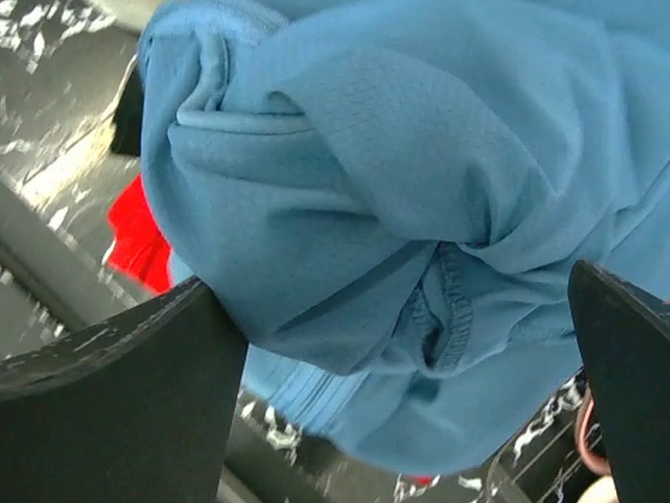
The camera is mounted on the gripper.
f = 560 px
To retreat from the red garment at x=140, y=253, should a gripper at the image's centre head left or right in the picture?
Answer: right
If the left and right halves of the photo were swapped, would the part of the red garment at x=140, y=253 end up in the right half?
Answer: yes
